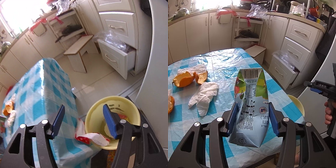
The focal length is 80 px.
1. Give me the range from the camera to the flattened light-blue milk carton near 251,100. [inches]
Roughly 4 inches from the viewpoint.
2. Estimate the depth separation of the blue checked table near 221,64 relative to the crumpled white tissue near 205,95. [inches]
Depth difference is 5 inches.
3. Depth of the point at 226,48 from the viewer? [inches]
It's about 46 inches away.
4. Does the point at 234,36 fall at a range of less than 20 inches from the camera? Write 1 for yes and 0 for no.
0
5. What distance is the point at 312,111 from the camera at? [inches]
Depth: 18 inches.
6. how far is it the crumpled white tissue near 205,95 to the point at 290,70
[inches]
approx 26 inches
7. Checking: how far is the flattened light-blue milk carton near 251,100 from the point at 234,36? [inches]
Estimated: 48 inches.
